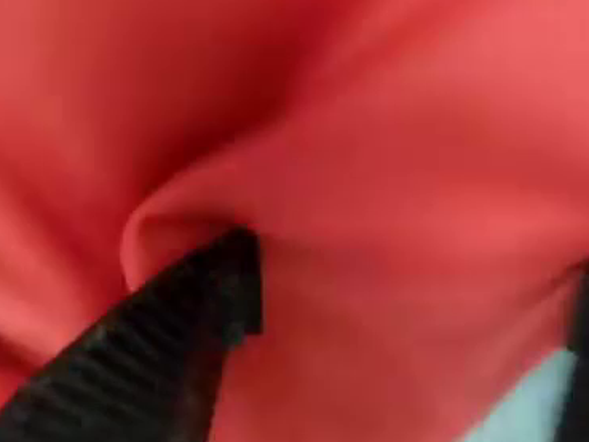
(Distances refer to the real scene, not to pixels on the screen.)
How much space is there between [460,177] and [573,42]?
2.8cm

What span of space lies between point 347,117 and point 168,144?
0.034 metres

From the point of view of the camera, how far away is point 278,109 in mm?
122

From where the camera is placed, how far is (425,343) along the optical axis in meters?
0.143

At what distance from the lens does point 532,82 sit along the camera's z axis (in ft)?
0.351

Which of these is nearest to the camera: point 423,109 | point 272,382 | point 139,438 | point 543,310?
point 139,438

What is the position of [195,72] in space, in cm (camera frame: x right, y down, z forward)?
(-1.7, -2.5, 12.0)

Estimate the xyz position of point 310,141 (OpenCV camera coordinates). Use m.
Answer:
(0.003, -0.013, 0.121)

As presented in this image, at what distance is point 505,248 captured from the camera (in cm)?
12.4

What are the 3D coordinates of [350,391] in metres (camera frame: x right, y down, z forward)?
(0.012, 0.036, 0.158)

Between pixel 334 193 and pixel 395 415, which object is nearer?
pixel 334 193

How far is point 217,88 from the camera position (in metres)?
0.122

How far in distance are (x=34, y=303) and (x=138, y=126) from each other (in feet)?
0.164

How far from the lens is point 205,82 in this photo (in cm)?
12.1

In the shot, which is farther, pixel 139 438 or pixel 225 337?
pixel 225 337

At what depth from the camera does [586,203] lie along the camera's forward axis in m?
0.118

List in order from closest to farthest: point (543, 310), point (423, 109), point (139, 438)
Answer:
point (139, 438) → point (423, 109) → point (543, 310)

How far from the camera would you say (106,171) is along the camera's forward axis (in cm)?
13.7

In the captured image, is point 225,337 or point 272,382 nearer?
point 225,337

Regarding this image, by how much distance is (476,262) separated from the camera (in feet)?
0.418

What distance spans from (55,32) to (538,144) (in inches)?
3.17

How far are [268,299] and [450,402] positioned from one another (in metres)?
0.045

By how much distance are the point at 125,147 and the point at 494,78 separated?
66 millimetres
